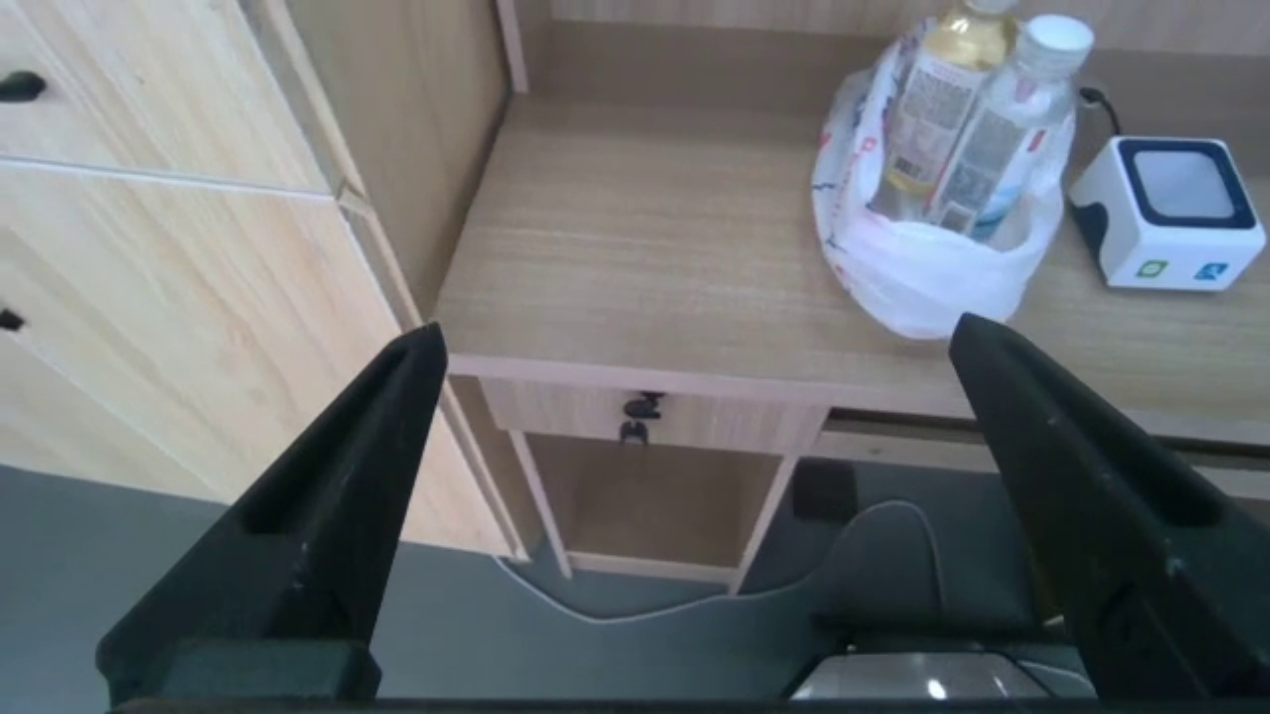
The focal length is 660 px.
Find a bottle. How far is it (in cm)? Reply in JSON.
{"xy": [1024, 106], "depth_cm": 41.5}
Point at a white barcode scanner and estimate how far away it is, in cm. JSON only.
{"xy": [1161, 207], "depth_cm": 50.5}
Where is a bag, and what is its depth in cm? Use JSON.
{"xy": [923, 276], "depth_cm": 45.6}
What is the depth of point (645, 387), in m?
0.505
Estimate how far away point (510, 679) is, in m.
1.040
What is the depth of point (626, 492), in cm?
107.4
